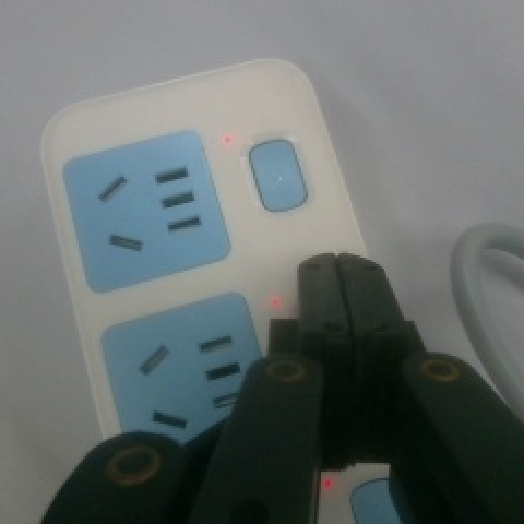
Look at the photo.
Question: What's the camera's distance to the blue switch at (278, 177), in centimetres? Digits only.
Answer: 11.7

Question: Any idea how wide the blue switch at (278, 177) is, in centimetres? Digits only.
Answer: 1.1

